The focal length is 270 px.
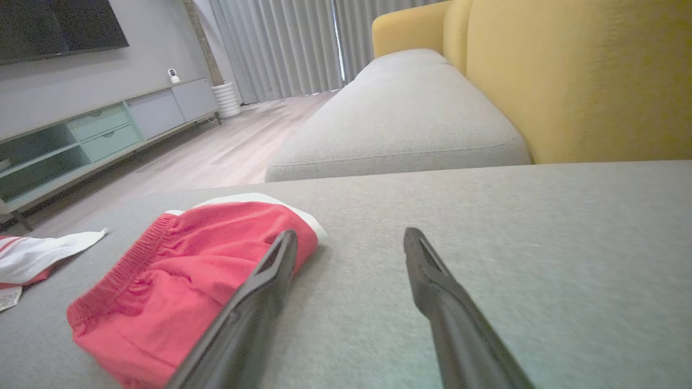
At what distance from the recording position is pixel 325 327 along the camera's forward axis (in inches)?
6.70

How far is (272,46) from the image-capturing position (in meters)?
3.402

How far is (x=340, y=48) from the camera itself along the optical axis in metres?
3.249

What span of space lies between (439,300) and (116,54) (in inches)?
126.72

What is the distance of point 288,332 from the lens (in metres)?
0.173

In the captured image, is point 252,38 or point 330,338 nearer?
point 330,338

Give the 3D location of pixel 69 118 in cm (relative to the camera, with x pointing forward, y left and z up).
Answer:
(162.5, 178.2, 63.0)

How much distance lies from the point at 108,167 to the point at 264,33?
7.887 ft

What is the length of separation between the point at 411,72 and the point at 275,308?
126.6 cm

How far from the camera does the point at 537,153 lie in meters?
0.497

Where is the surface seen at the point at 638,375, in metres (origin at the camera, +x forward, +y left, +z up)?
(0.117, -0.137, -0.075)

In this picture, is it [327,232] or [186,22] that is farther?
[186,22]

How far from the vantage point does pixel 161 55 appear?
2585mm

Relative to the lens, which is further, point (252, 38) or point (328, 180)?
point (252, 38)

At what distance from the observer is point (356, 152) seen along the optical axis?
54.4cm

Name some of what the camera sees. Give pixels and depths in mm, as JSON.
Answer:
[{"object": "low cabinet", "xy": [97, 134], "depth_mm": 1798}, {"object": "yellow backrest", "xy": [584, 81], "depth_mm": 367}, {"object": "shorts", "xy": [178, 276], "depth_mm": 186}]

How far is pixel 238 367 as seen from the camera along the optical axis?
2.37 inches

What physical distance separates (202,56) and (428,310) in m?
3.935
